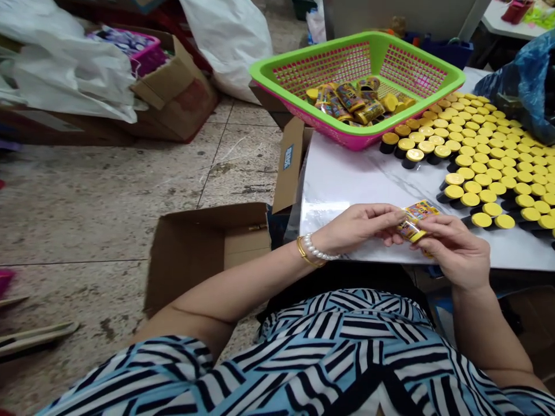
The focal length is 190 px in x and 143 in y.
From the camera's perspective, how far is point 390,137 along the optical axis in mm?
290

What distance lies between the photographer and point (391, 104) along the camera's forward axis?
0.306 metres

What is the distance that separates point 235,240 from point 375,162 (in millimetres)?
957

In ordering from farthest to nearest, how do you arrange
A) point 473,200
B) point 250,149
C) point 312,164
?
point 250,149
point 312,164
point 473,200

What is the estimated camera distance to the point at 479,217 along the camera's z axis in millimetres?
195

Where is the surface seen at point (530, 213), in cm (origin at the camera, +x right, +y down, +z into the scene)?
(39.7, 1.3, 16.6)

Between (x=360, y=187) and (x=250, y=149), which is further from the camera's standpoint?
(x=250, y=149)

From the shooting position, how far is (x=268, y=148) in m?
1.321

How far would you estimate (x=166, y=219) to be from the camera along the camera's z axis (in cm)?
93.9

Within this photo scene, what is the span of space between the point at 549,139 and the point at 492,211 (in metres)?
0.268

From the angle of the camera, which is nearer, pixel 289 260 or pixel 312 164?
pixel 289 260

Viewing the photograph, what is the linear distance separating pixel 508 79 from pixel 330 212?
0.539 metres

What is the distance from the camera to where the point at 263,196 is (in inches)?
47.64

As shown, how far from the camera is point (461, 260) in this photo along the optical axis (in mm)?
151

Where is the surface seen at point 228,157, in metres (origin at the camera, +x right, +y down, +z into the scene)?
(-0.257, -0.398, 1.391)

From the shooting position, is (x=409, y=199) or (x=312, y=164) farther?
(x=312, y=164)

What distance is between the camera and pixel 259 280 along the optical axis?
27.4 centimetres

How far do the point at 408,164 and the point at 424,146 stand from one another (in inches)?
2.01

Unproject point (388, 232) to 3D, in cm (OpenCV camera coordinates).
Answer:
(14.0, 4.6, 22.8)

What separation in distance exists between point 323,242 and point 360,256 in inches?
3.59

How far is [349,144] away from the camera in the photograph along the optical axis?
336 millimetres

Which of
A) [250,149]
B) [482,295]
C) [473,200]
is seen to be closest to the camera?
[482,295]

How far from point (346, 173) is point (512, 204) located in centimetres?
33.9
